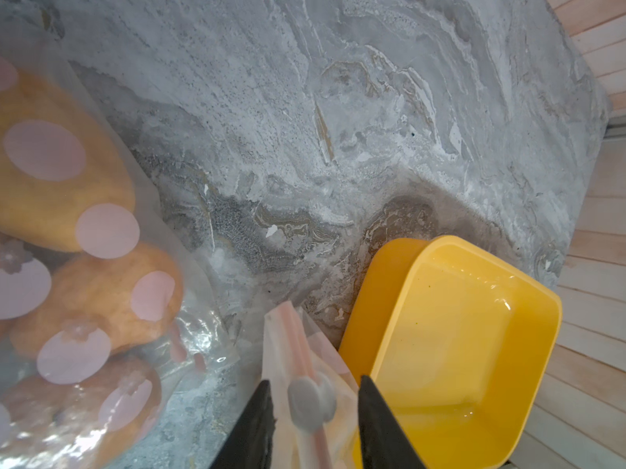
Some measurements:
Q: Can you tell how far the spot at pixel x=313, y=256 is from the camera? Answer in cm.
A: 25.5
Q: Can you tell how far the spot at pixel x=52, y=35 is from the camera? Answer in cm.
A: 15.5
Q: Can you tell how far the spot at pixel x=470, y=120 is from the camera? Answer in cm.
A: 32.2
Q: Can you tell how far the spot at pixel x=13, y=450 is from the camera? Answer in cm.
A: 11.0
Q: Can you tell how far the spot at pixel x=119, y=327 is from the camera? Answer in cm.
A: 12.7
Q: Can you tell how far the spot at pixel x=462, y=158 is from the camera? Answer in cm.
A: 32.7
